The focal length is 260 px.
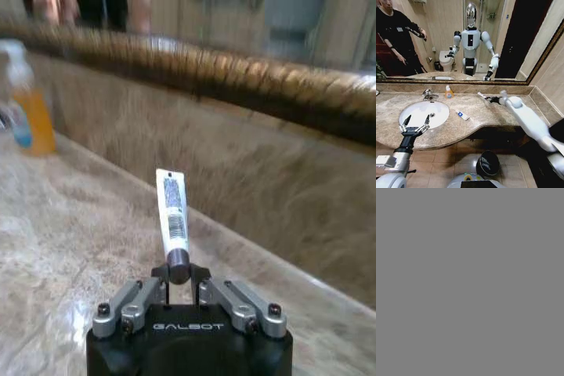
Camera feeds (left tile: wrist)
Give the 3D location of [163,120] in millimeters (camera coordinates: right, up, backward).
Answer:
(-39, 78, -393)

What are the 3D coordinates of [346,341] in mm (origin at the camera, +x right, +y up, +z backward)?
(161, -118, -271)

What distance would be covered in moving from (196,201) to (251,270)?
113 mm

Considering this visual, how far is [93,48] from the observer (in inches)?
17.17

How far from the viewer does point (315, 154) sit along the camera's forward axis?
29.2 centimetres

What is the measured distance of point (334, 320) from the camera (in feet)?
0.940

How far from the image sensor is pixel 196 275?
0.660 feet

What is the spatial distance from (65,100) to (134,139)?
199 millimetres

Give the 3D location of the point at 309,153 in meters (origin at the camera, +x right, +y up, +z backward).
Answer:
(0.134, 0.029, -0.295)

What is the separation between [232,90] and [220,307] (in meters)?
0.222

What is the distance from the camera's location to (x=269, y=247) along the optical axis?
0.347m

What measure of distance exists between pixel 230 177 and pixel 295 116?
0.328 ft

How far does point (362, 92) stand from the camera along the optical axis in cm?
25.2

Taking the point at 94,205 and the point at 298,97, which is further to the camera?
the point at 94,205

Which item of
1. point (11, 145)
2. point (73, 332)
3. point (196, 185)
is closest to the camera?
point (73, 332)

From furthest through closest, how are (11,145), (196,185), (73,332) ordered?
(11,145) → (196,185) → (73,332)

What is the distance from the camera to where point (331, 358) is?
25.6 centimetres

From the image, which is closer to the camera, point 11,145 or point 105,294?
point 105,294

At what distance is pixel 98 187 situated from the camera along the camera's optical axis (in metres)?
0.433

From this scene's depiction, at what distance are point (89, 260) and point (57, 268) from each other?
0.127 feet

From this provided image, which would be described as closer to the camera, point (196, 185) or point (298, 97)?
point (298, 97)

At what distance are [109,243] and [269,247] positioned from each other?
21.6 centimetres

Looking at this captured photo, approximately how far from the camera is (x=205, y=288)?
183mm
